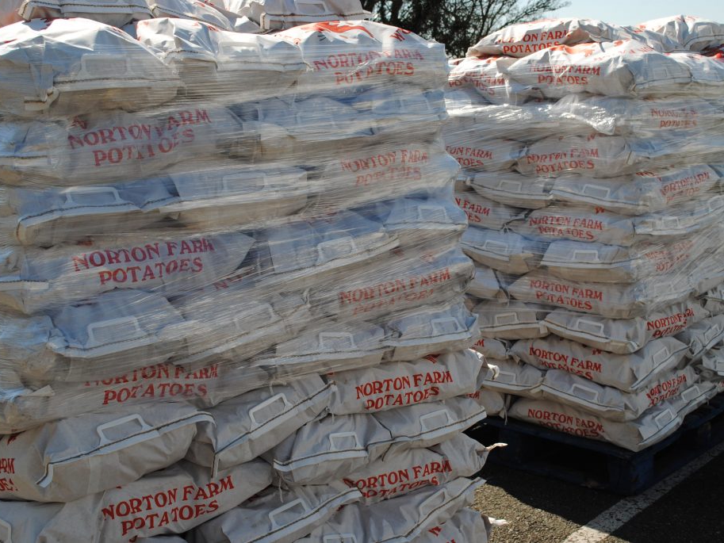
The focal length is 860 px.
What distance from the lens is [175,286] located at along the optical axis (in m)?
2.53

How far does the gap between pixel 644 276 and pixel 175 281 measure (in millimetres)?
2745

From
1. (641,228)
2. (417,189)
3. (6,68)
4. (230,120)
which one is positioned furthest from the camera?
(641,228)

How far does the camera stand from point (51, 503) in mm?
2385

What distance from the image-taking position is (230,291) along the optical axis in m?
2.64

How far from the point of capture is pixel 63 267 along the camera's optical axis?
235 centimetres

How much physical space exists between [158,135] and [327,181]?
68 cm

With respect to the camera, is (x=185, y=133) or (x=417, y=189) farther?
(x=417, y=189)

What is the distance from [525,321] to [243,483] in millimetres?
2389

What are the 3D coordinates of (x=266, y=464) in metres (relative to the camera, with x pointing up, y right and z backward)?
(-0.62, -0.31, -2.73)

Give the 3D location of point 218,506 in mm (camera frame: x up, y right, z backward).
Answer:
(-712, -435, -2597)

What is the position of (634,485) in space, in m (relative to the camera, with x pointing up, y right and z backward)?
(-1.10, 1.41, -4.43)

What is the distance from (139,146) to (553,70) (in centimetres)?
279

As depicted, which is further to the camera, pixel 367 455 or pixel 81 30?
pixel 367 455

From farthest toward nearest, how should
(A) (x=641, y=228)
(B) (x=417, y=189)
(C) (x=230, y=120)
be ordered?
1. (A) (x=641, y=228)
2. (B) (x=417, y=189)
3. (C) (x=230, y=120)

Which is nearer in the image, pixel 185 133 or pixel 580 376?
pixel 185 133

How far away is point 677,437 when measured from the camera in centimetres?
477

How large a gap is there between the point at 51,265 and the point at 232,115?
2.40ft

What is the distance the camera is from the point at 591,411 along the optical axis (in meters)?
4.48

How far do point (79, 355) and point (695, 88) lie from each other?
3.69 m

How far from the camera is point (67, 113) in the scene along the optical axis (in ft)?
7.68

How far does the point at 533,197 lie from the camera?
4.62 metres

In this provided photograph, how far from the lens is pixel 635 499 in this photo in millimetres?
4403
